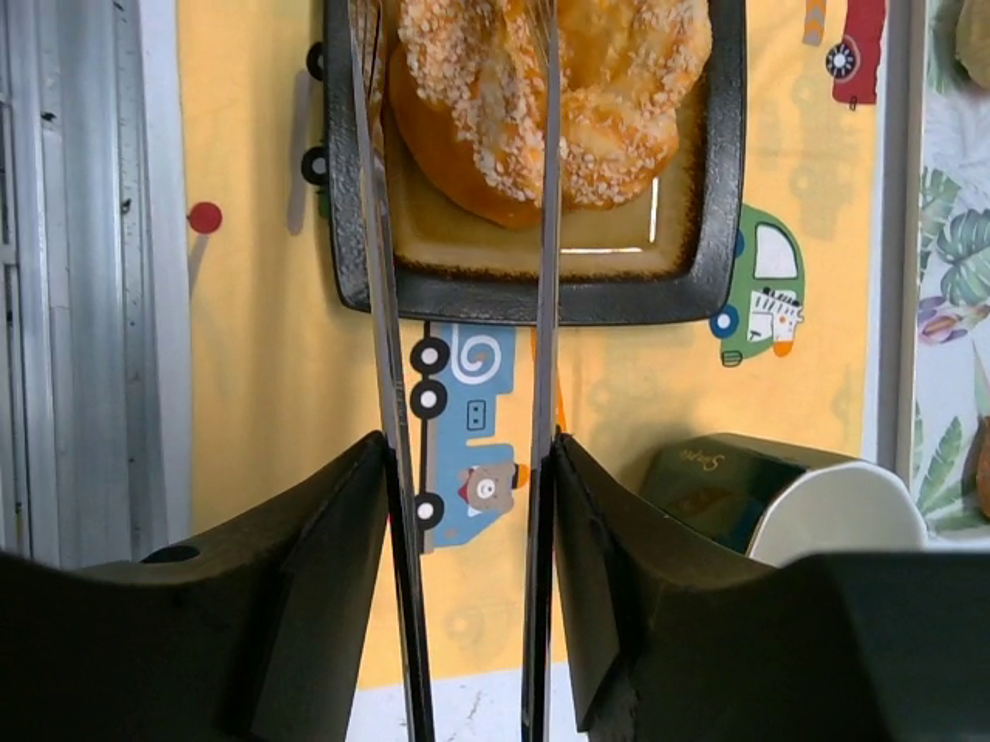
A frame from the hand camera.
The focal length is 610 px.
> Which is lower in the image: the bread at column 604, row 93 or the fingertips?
the fingertips
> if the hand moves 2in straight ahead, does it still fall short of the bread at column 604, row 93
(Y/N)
Y
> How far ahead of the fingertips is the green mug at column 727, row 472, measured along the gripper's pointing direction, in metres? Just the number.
0.051
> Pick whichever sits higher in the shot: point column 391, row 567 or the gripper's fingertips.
the gripper's fingertips
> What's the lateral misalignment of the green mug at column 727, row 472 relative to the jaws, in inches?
right: 4.1
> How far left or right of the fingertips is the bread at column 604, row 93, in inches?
right: 1.8
